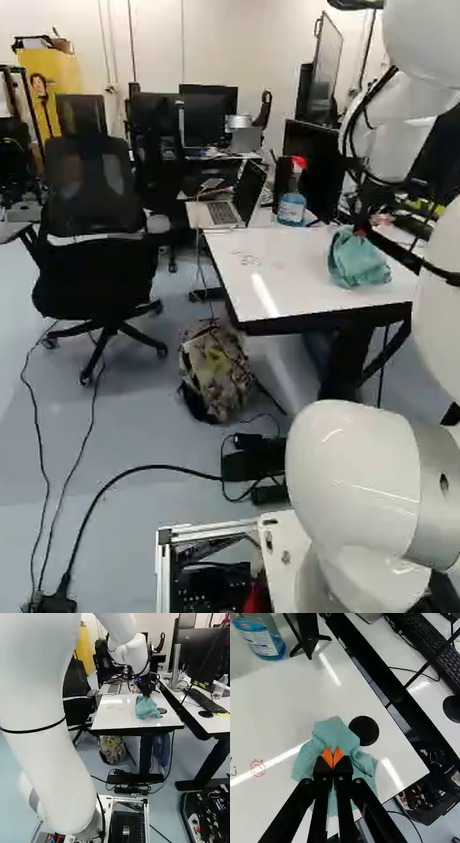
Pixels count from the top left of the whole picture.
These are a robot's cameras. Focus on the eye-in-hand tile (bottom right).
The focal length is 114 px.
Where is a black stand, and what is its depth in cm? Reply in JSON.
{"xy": [308, 634], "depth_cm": 28.8}
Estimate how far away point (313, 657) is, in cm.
38.7
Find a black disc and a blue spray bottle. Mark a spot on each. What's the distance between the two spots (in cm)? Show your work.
Black disc: pixel (363, 731), depth ≈ 33.0 cm
Blue spray bottle: pixel (262, 637), depth ≈ 30.6 cm
Difference across the image ≈ 38.1 cm
Depth difference = 33.0 - 30.6 = 2.4 cm
Distance = √(difference across the image² + depth difference²) = √(38.1² + 2.4²) = 38.2 cm
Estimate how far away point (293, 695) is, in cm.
35.7
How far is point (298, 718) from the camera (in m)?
0.341
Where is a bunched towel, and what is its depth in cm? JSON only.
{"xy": [332, 732], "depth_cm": 20.1}
